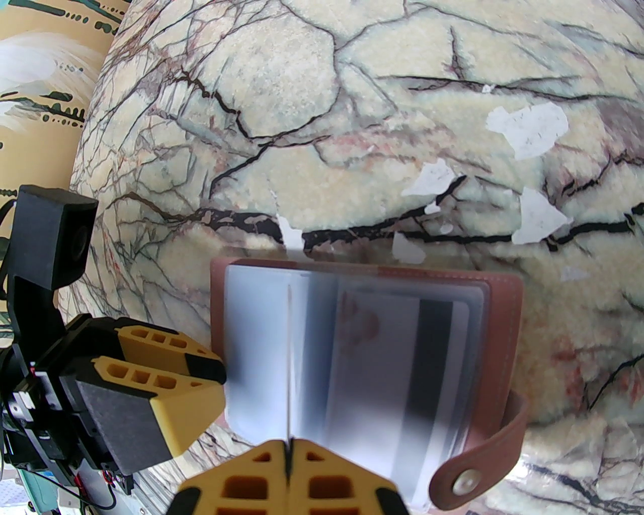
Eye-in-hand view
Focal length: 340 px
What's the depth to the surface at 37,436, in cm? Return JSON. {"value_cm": 10.9}
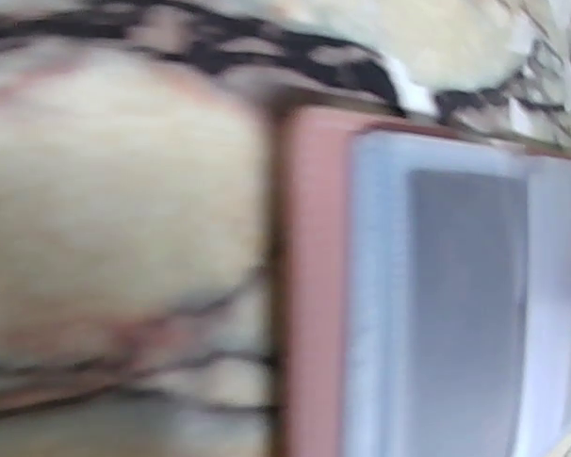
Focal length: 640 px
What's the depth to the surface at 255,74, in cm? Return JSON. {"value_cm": 11.9}
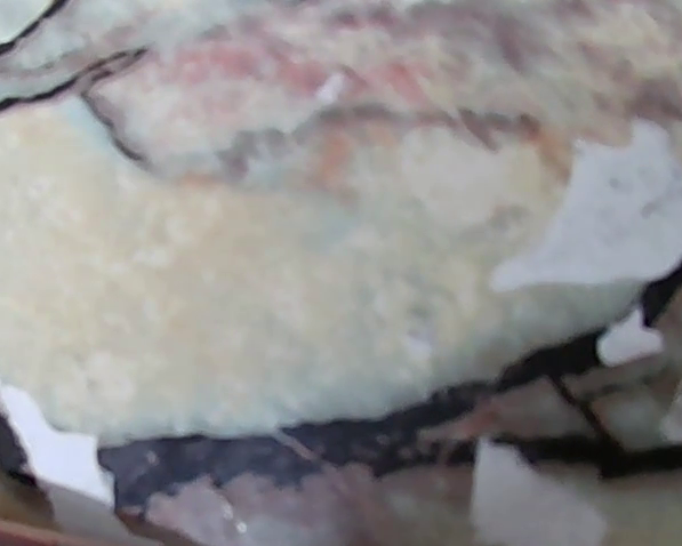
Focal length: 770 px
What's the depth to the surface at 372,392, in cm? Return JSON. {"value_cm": 7.9}
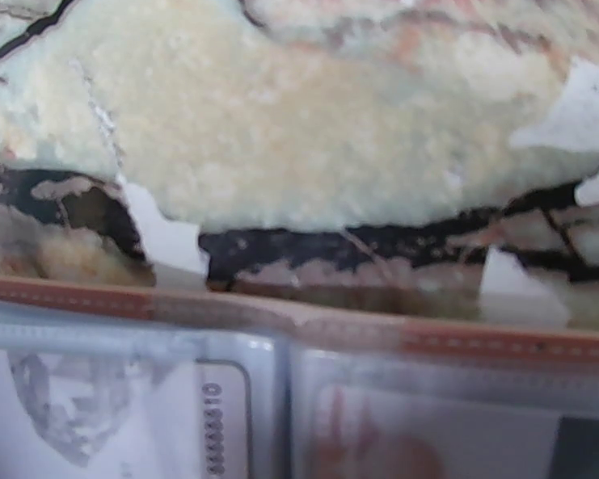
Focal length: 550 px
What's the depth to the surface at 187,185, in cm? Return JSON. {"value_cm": 9.6}
